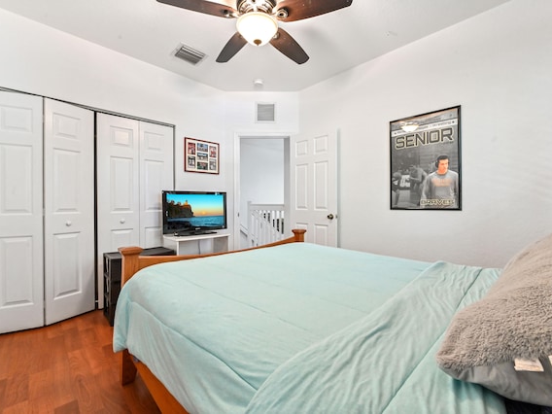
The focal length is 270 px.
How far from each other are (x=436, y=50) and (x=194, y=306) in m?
2.98

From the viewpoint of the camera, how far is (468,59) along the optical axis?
228cm

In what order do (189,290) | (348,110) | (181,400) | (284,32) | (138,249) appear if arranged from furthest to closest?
(348,110) → (284,32) → (138,249) → (189,290) → (181,400)

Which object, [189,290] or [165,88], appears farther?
[165,88]

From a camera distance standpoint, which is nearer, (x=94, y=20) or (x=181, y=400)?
(x=181, y=400)

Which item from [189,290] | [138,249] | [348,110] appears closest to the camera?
[189,290]

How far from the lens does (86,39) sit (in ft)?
8.92

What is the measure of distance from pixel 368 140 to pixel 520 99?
51.6 inches

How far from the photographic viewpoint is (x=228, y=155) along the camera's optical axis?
152 inches

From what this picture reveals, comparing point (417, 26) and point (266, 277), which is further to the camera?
point (417, 26)

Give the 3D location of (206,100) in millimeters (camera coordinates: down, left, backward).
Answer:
(-1423, 920, -3663)

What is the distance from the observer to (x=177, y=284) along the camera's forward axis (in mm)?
1184

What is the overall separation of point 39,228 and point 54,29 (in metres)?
1.81

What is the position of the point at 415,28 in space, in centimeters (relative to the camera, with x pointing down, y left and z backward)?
(-164, -129, -242)

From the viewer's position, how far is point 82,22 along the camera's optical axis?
2471mm

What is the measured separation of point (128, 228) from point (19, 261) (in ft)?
2.86

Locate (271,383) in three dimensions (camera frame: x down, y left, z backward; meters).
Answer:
(0.38, 0.01, -0.58)

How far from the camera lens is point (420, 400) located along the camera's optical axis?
1.58 ft

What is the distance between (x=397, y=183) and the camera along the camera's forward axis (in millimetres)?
2738

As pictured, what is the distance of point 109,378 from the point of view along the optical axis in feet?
5.55

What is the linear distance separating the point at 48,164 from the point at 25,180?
0.67ft

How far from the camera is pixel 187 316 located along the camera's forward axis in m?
0.92

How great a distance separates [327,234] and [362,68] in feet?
6.53
